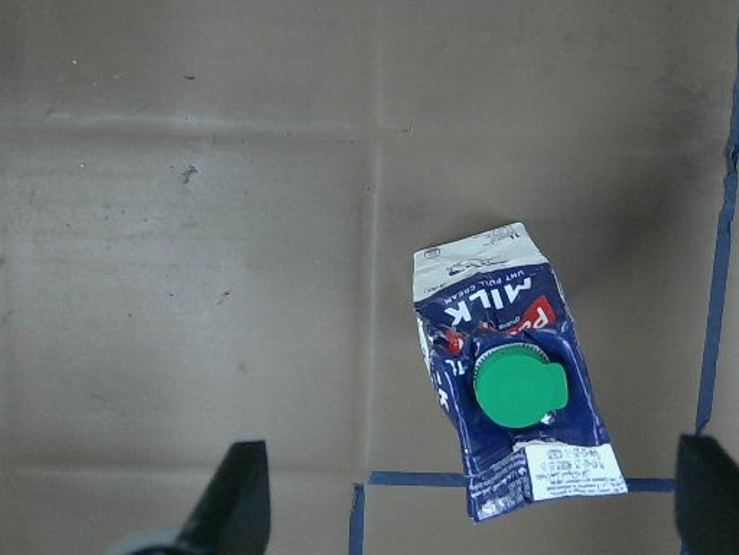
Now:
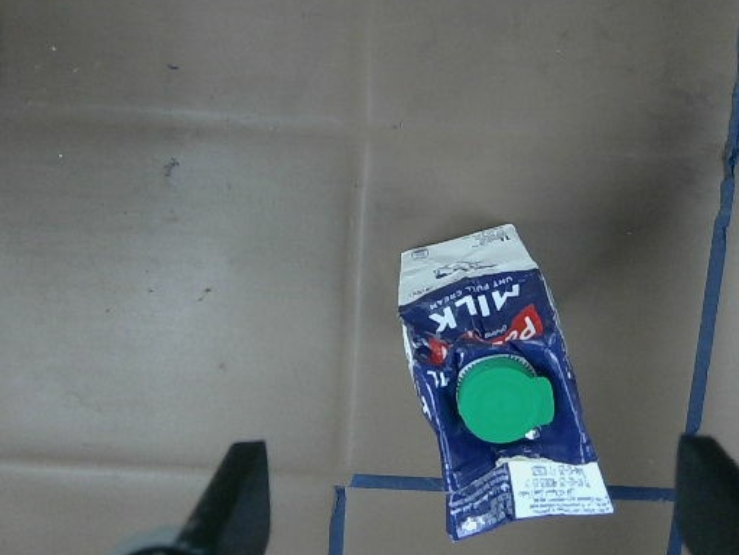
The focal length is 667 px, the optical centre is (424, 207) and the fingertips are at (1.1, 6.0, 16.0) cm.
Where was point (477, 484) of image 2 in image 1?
[495, 468]
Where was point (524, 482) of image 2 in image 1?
[541, 465]
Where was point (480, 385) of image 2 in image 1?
[496, 372]
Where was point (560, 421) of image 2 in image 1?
[574, 405]
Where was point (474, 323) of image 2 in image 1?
[488, 315]
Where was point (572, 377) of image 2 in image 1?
[584, 367]
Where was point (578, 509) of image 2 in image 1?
[593, 490]
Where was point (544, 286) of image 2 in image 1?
[555, 279]
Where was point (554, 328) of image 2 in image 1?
[566, 317]
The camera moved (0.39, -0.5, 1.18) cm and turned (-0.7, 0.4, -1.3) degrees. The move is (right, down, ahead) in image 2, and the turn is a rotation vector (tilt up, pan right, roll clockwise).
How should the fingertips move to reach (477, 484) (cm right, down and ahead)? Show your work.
In image 1: (495, 468)
Lens distortion: small
Corrected for the turn = (495, 468) rotated by (0.7, -0.4, 1.3) degrees = (484, 460)
Disparity in y = 460 − 484 = -24 px
Pixels from centre = 460 − 207 = 253 px
Depth = (focal length × move down − pixels from centre × move ahead) ÷ disparity = (667 × (-0.5) − 253 × 1.18) ÷ (-24) = (-333.5 − 298.54) ÷ (-24) = -632.04 ÷ (-24) = 26.3 cm
Right of the camera = (x − centre x) × depth ÷ focal length = (477 − 424) × 26.3 ÷ 667 = 2.1 cm
Down from the camera = (y − centre y) × depth ÷ focal length = (484 − 207) × 26.3 ÷ 667 = 10.9 cm
From the fingertips = (right, down, depth) − fingertips = (2.1, 10.9, 26.3) − (1.1, 6.0, 16.0) = (1.0, 4.9, 10.3) cm
Between the fingers? no
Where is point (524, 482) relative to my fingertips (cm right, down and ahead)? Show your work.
In image 1: (541, 465)
Lens distortion: small
Corrected for the turn = (541, 465) rotated by (0.7, -0.4, 1.3) degrees = (530, 458)
Disparity in y = 458 − 482 = -24 px
Pixels from centre = 458 − 207 = 251 px
Depth = (focal length × move down − pixels from centre × move ahead) ÷ disparity = (667 × (-0.5) − 251 × 1.18) ÷ (-24) = (-333.5 − 296.18) ÷ (-24) = -629.68 ÷ (-24) = 26.2 cm
Right of the camera = (x − centre x) × depth ÷ focal length = (524 − 424) × 26.2 ÷ 667 = 3.9 cm
Down from the camera = (y − centre y) × depth ÷ focal length = (482 − 207) × 26.2 ÷ 667 = 10.8 cm
From the fingertips = (right, down, depth) − fingertips = (3.9, 10.8, 26.2) − (1.1, 6.0, 16.0) = (2.8, 4.8, 10.2) cm
Between the fingers? no
